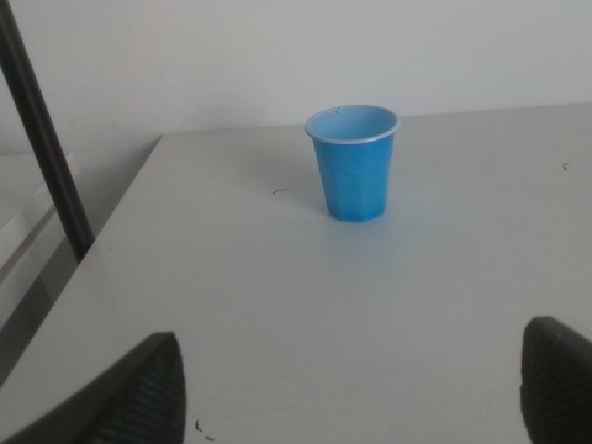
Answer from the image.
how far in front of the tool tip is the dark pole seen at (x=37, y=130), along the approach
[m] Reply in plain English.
Something like 0.306 m.
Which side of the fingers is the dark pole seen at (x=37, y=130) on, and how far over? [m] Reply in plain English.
Around 0.223 m to the left.
